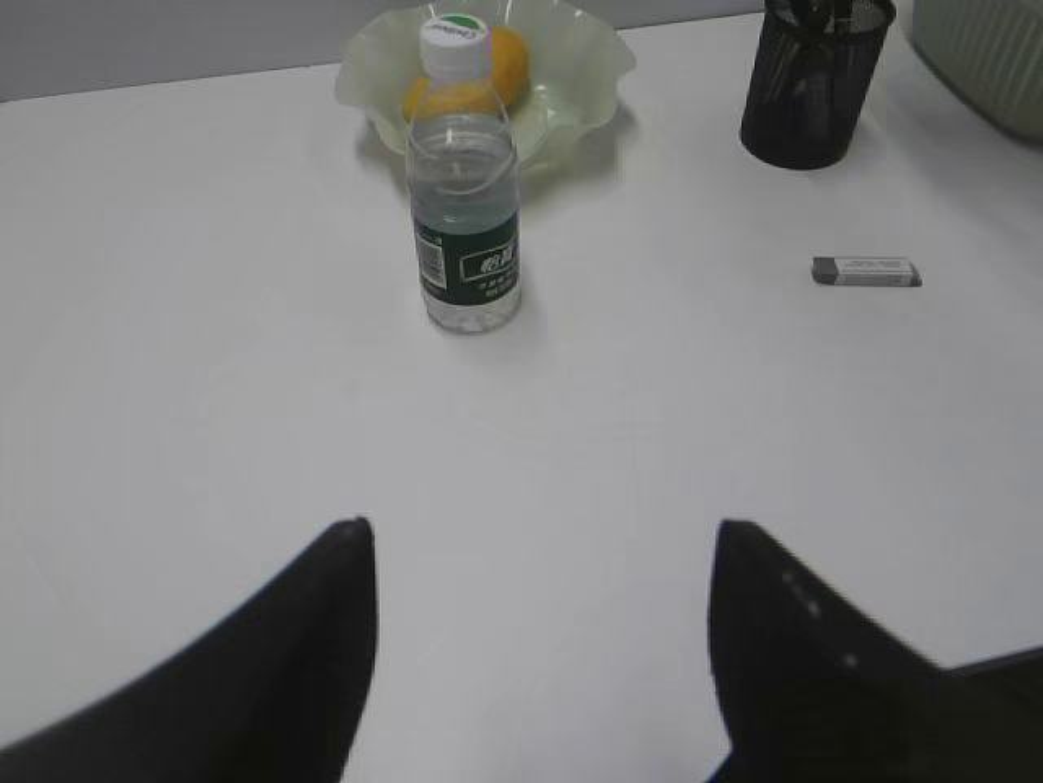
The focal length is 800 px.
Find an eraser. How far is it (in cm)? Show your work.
Pixel: (831, 269)
Edge pixels: (812, 271), (916, 271)
Apparent size = 916 - 812 = 104 px
Real size ≈ 6.2 cm
Distance from the camera = focal length * real size / apparent size = 800 * 6.2 / 104 = 47.7 cm
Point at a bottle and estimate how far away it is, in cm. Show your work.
Pixel: (462, 155)
Edge pixels: (408, 176), (517, 170)
Apparent size = sqrt((517 - 408)^2 + (176 - 170)^2) = 109 px
Real size ≈ 5.6 cm
Distance from the camera = focal length * real size / apparent size = 800 * 5.6 / 109 = 41.1 cm
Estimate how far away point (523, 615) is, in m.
0.360
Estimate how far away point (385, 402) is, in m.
0.442
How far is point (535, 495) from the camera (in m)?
0.401
